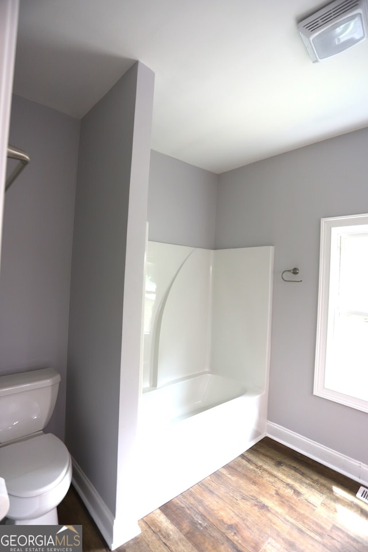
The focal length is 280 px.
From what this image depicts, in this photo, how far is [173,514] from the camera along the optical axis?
170 centimetres

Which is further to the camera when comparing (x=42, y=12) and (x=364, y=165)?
(x=364, y=165)

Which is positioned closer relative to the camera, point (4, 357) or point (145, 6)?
point (145, 6)

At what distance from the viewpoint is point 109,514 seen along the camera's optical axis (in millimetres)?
1538

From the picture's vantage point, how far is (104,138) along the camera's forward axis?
5.96 ft

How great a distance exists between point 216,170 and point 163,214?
2.87ft

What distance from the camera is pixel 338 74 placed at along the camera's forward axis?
5.21ft

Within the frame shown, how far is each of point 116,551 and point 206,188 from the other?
294cm

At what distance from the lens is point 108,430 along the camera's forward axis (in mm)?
1589

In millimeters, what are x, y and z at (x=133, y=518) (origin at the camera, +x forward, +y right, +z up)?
(1563, -275, -1331)

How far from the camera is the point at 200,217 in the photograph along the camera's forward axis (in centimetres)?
306

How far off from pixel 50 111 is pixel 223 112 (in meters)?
1.23

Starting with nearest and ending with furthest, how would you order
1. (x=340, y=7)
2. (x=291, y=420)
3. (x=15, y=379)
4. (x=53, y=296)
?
(x=340, y=7)
(x=15, y=379)
(x=53, y=296)
(x=291, y=420)

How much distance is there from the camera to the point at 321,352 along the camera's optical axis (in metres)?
2.30

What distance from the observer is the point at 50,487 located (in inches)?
53.3

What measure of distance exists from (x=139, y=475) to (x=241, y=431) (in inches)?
41.3

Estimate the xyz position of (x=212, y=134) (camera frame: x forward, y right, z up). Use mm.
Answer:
(2332, 231, 1157)

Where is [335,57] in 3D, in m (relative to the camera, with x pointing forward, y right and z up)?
(1.47, 0.78, 1.13)

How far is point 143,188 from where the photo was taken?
157 cm

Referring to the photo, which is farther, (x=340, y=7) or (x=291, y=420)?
(x=291, y=420)

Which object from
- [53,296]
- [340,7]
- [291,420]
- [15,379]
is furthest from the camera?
[291,420]

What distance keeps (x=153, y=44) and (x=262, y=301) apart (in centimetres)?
206

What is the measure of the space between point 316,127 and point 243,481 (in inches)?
104
